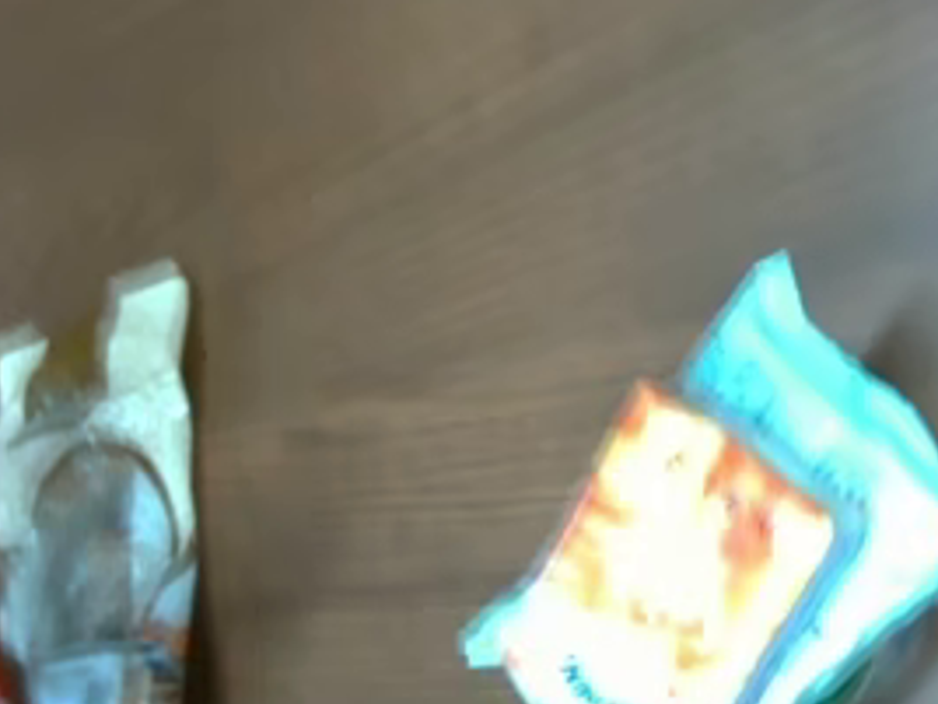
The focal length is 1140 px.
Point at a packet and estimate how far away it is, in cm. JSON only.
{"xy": [782, 520], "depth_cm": 22.2}
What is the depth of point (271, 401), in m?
0.48
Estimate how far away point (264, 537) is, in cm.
47.7
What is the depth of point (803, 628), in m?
0.24
